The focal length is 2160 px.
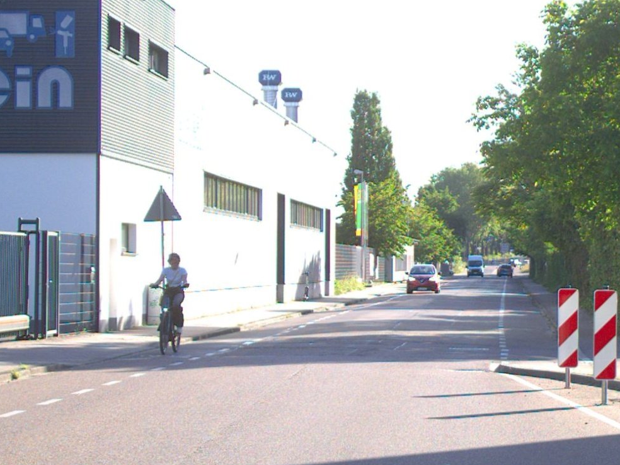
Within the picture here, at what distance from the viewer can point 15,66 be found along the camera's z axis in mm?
47311

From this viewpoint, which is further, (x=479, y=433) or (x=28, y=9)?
(x=28, y=9)

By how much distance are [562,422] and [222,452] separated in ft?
17.1

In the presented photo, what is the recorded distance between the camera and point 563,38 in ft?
165

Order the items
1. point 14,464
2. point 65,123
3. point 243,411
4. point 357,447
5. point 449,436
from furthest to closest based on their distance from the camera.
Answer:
point 65,123 > point 243,411 > point 449,436 > point 357,447 > point 14,464

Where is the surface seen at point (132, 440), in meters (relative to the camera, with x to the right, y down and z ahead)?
(-1.55, 1.81, 18.95)

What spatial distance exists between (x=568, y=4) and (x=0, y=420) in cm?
3071

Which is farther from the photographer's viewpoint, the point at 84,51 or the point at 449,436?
the point at 84,51

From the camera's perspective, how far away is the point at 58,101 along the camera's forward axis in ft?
155

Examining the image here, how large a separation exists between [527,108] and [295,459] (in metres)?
33.8

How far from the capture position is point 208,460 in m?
16.9

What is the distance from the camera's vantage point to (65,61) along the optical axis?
155 ft

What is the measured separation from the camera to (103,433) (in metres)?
19.7

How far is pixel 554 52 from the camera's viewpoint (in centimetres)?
5061

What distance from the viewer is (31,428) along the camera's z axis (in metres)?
20.7

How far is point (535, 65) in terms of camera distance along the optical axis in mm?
50820

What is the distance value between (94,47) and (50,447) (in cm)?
2969

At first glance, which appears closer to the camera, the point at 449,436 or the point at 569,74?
the point at 449,436

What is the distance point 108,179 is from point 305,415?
2587 cm

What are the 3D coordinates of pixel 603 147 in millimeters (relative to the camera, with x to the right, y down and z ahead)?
(6598, -1902, 48313)

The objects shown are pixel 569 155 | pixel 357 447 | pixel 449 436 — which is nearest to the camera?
pixel 357 447

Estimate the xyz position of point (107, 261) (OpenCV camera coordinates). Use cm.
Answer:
(-437, 63, 4692)

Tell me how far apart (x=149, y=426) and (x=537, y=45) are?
103 feet
